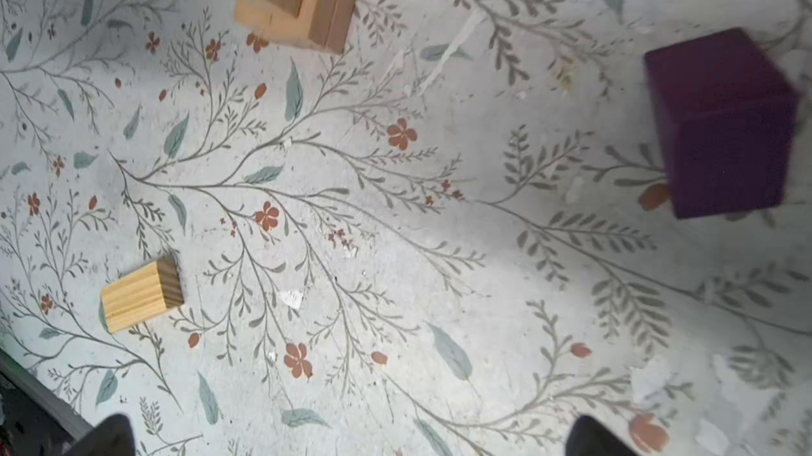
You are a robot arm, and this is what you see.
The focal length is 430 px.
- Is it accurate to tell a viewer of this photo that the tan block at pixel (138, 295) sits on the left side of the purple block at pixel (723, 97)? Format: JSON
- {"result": "yes"}
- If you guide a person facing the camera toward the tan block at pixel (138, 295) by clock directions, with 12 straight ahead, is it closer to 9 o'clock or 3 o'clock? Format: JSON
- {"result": "3 o'clock"}
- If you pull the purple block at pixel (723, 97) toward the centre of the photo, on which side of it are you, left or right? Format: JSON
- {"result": "left"}
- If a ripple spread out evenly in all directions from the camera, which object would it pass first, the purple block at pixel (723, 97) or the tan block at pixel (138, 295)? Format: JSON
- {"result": "the purple block"}
